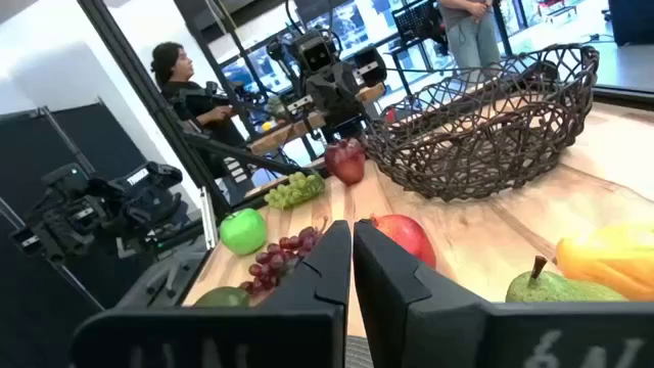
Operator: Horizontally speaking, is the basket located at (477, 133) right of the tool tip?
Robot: yes
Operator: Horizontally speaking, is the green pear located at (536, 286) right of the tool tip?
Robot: yes
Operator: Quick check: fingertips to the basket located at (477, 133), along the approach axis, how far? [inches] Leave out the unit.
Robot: 10
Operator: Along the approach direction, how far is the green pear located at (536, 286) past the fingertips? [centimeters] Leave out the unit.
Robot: 6
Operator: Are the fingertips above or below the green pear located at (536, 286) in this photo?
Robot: above
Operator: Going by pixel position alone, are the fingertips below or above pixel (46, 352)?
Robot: above
